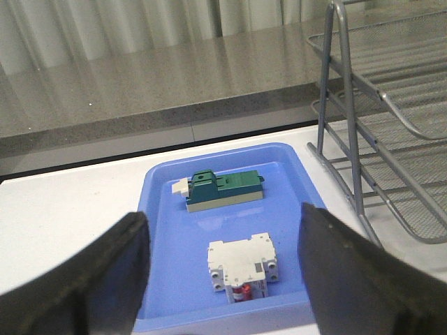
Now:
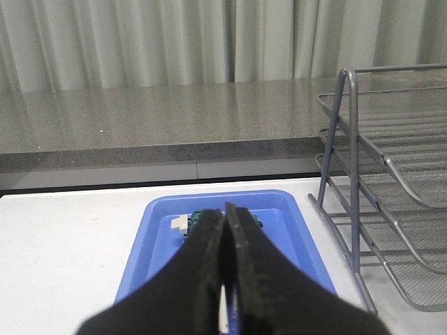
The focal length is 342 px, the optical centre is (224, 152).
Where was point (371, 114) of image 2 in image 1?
[364, 49]
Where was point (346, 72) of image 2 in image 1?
[334, 5]
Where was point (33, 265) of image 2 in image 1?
[41, 244]
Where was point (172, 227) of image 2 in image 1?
[174, 191]
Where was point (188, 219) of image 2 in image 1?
[189, 182]
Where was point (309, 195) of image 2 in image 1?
[309, 143]
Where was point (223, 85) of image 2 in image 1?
[210, 41]
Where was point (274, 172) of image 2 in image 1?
[272, 125]
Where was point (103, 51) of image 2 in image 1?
[81, 21]
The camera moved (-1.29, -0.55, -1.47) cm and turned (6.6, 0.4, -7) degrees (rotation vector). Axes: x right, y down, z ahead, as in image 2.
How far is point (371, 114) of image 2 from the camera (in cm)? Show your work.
In image 1: (364, 49)
Lens distortion: small
With the camera's turn undone = (364, 49) rotated by (-6.6, -0.4, 7) degrees = (367, 108)
Shift in y = 108 - 114 = -6 px, too small to triangulate
Depth: about 60.0 cm
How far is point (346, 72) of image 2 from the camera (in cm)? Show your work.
In image 1: (334, 5)
Lens distortion: small
With the camera's turn undone = (334, 5) rotated by (-6.6, -0.4, 7) degrees = (341, 63)
Shift in y = 63 - 72 = -9 px, too small to triangulate
Depth: about 43.2 cm
